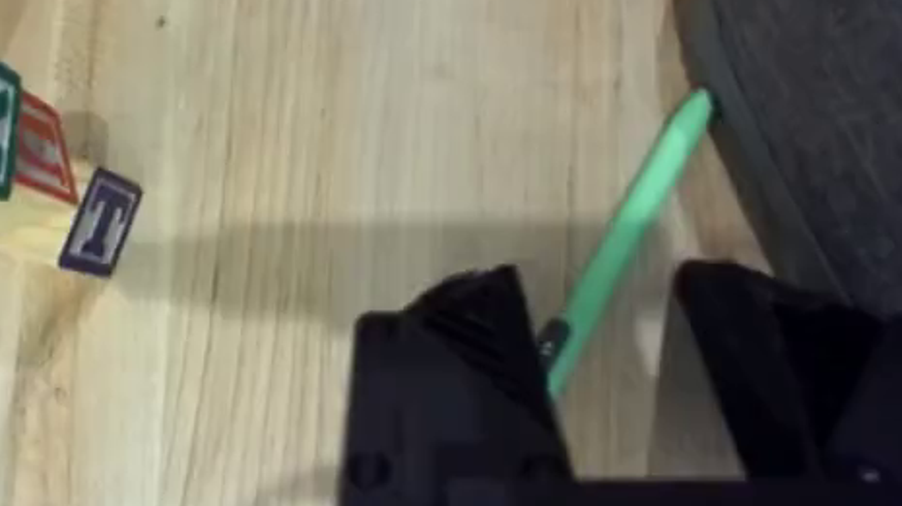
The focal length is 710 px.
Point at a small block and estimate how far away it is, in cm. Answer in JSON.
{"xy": [99, 233], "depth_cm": 20.0}
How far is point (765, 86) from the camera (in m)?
0.18
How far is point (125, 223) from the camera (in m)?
0.21
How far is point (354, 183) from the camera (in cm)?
21.6
